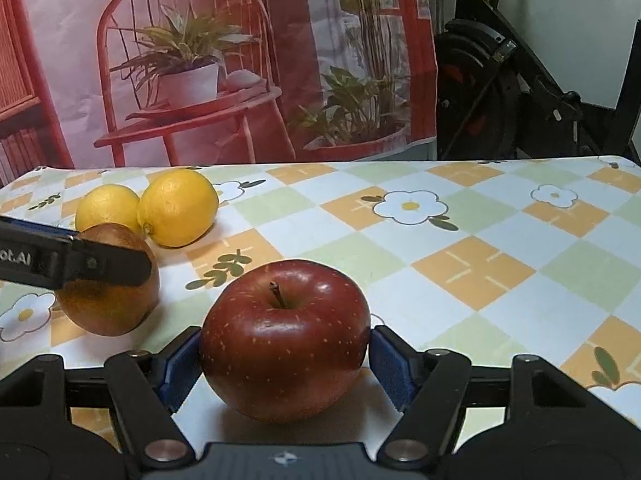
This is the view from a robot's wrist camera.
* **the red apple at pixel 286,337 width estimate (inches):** 2
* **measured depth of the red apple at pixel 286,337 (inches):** 4
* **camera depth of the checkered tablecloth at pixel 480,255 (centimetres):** 23
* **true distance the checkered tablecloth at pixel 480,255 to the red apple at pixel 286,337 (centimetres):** 17
